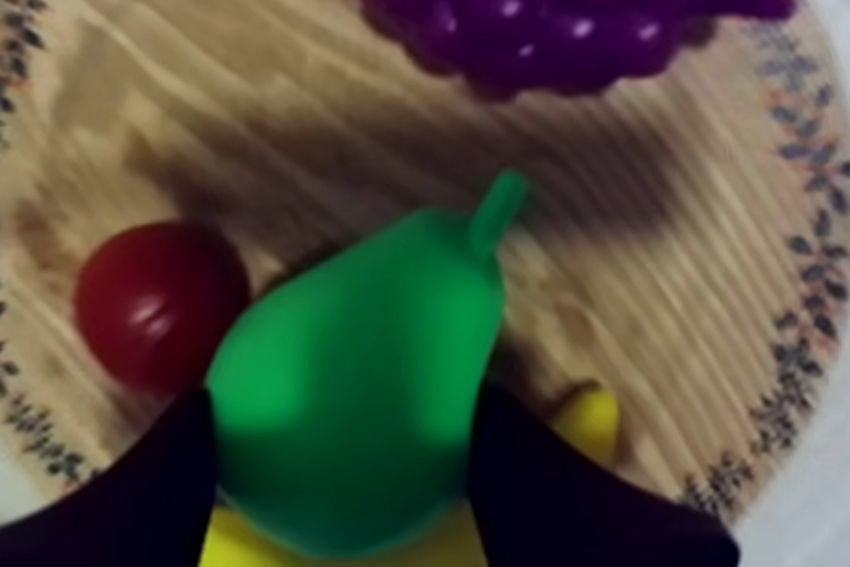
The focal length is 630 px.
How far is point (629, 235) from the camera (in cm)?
17.7
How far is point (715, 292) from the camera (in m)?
0.171
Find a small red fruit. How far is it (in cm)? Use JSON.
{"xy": [160, 289], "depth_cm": 16.2}
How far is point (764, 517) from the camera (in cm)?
18.2
